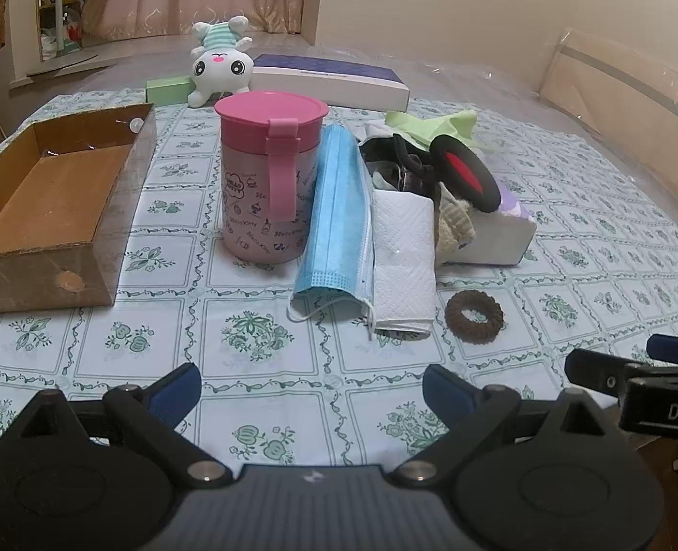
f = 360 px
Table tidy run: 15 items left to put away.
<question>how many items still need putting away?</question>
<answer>15 items</answer>
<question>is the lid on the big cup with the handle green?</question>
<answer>No, the lid is pink.</answer>
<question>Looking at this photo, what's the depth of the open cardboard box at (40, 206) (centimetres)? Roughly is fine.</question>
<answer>32 cm.</answer>
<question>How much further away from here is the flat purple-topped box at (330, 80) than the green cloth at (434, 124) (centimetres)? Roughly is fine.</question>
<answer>26 cm.</answer>
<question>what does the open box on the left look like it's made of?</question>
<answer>Brown cardboard</answer>
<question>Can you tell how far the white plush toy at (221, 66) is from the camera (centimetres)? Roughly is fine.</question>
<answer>57 cm.</answer>
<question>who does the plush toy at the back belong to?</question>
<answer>I can't tell who owns the plush toy from a photo.</answer>
